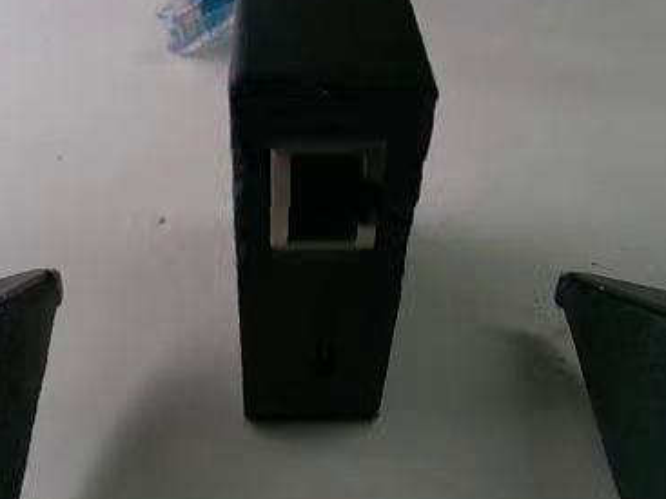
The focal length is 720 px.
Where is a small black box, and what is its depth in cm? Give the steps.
Location: (323, 37)
Opposite edges: (233, 161), (425, 161)
Size in the image = 425 − 233 = 192 px
Real size ≈ 2.0 cm
Distance = focal length × real size ÷ size in the image = 720 × 2.0 ÷ 192 = 7.5 cm
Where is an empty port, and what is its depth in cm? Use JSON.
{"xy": [323, 196], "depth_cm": 7.8}
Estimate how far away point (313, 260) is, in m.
0.08
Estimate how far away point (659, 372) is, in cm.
7.6
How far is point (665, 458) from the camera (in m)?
0.07
